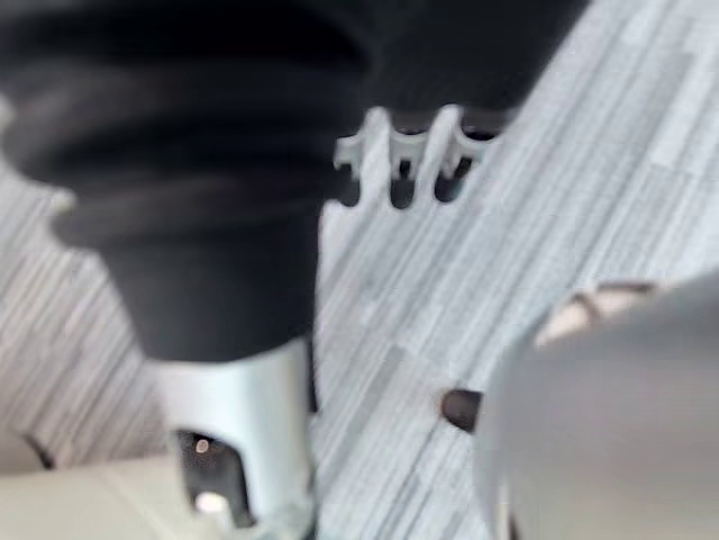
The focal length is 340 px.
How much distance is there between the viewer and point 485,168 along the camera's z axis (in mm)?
625

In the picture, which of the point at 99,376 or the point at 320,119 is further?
the point at 99,376

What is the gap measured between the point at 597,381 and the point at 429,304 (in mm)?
539

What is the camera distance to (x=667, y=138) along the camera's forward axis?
0.572 metres

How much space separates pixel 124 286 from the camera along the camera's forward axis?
0.310 feet

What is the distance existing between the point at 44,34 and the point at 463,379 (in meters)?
0.600

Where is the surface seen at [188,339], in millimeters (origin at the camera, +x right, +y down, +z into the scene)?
(-50, 17, 104)

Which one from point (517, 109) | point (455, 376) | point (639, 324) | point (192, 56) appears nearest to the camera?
point (192, 56)

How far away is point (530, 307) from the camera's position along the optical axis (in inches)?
22.32

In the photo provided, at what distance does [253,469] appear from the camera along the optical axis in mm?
115

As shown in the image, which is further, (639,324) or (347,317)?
(347,317)

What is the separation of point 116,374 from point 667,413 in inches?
30.97

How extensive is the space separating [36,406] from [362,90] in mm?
928

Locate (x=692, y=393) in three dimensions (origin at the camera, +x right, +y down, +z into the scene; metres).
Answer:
(0.068, 0.022, 0.067)

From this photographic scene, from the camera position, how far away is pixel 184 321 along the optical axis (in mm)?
100

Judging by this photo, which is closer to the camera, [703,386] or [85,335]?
[703,386]

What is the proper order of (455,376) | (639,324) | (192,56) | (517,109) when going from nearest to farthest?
(192,56) → (639,324) → (517,109) → (455,376)

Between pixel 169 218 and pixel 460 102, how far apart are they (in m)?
0.072

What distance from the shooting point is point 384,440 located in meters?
0.565

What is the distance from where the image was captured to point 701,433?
0.206 ft

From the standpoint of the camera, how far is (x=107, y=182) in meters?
0.078

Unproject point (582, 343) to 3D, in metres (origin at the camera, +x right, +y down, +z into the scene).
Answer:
(0.053, 0.014, 0.078)

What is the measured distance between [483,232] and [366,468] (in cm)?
45.4
